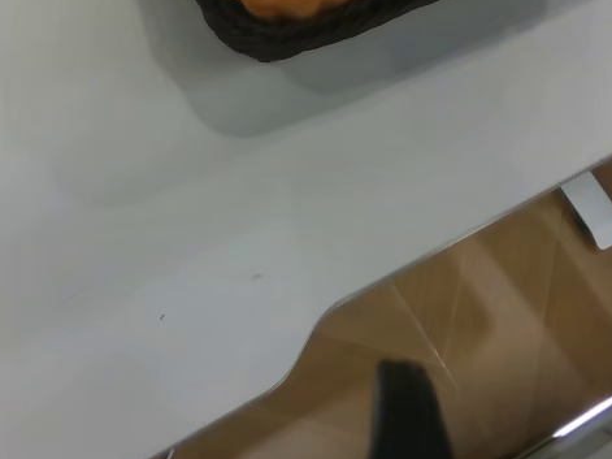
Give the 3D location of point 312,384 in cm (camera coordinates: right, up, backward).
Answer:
(1.0, -25.2, -129.2)

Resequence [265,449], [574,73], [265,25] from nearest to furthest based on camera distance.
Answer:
1. [265,25]
2. [574,73]
3. [265,449]

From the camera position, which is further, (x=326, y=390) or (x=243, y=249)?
(x=326, y=390)

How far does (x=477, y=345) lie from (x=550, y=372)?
13.0 cm

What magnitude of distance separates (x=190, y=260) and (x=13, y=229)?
0.342ft

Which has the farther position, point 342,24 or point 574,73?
point 574,73

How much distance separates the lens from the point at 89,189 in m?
0.474

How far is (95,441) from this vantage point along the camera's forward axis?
42.9 centimetres

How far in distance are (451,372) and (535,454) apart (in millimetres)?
180

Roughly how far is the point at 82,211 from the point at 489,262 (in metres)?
1.051

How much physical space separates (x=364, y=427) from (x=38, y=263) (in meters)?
0.909

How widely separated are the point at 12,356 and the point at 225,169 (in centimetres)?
16.4

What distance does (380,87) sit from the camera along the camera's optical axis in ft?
1.696

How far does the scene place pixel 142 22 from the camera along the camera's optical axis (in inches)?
20.19

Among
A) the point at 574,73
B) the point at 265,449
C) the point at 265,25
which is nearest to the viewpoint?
the point at 265,25

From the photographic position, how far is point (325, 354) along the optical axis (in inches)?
51.63

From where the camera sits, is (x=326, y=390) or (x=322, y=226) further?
(x=326, y=390)

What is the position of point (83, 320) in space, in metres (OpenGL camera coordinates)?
(-0.126, -0.052, -0.449)

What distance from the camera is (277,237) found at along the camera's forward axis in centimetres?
47.7

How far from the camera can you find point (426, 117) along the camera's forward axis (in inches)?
20.23

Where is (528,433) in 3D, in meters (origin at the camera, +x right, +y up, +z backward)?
(0.365, -0.337, -1.331)

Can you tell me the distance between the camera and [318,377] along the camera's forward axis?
51.05 inches

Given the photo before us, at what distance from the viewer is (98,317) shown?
0.450 m
